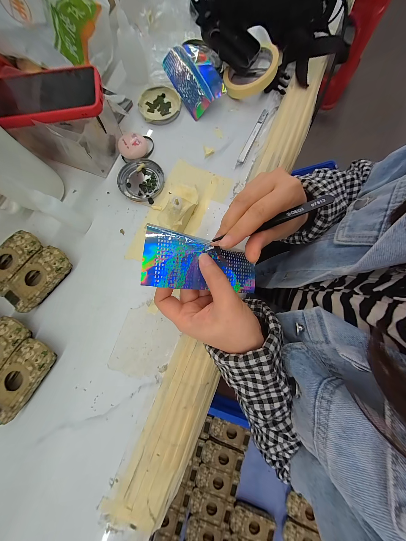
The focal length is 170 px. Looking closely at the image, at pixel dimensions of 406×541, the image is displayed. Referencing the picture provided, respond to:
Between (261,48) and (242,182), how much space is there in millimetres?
259

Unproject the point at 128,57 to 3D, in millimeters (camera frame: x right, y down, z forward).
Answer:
(-139, -397, 317)

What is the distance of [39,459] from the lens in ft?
0.758

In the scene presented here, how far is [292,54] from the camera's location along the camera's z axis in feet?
1.107

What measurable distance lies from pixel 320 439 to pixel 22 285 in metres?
0.388

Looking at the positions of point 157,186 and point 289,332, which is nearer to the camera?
point 289,332

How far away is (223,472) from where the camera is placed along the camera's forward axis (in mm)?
405

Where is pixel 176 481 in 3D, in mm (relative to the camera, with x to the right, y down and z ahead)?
(-35, 282, 227)

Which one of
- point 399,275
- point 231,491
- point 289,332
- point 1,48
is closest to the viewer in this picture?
point 399,275

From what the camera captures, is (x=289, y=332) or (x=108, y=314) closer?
(x=289, y=332)

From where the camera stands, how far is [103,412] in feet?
0.786

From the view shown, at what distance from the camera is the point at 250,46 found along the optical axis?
31.1cm

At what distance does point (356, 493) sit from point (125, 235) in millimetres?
354

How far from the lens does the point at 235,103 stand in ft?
1.092

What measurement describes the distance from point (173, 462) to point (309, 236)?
0.354 meters

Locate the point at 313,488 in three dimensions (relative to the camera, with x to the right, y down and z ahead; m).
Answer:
(0.107, 0.212, 0.165)

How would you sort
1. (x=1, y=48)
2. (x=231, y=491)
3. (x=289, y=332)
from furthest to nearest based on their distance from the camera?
(x=231, y=491) > (x=1, y=48) > (x=289, y=332)

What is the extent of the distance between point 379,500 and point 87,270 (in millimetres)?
363

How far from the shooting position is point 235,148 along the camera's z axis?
1.034ft

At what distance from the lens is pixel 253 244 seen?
16.2 cm

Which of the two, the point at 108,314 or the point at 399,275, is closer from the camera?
the point at 399,275

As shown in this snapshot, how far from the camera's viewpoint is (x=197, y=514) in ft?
1.282

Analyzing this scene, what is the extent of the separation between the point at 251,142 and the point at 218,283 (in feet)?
1.004
